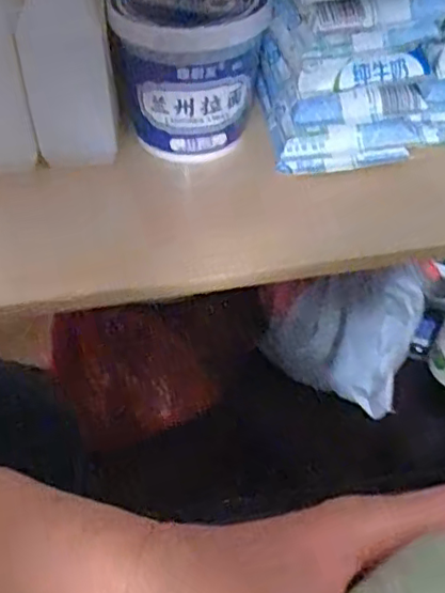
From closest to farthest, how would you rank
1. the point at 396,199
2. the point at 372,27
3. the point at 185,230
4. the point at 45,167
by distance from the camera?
the point at 372,27, the point at 396,199, the point at 45,167, the point at 185,230

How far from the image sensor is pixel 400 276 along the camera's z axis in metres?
0.62

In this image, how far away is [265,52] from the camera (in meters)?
0.44

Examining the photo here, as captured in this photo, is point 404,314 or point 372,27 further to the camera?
point 404,314

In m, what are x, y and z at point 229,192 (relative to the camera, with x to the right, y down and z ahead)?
(0.006, -0.083, 0.512)

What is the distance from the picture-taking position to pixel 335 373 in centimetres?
65.0

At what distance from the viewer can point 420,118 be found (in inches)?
18.40

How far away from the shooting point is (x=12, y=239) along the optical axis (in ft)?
1.72

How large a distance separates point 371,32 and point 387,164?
0.10 metres

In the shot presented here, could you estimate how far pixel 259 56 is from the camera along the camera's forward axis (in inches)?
17.38

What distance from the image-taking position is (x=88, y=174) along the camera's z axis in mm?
496

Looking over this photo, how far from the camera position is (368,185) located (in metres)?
0.45

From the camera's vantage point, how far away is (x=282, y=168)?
0.47 m

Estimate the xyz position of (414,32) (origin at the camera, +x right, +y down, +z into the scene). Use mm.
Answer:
(120, -166, 404)

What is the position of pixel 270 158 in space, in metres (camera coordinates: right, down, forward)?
(0.036, -0.105, 0.485)

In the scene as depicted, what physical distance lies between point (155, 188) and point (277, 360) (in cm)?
27.5

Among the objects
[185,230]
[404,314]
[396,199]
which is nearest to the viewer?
[396,199]

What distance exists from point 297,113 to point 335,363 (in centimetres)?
29.1

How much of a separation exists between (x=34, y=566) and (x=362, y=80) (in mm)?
346

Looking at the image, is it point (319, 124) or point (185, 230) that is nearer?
point (319, 124)

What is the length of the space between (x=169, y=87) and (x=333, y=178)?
0.14m

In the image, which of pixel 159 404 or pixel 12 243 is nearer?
pixel 12 243

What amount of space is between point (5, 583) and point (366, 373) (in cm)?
47.1
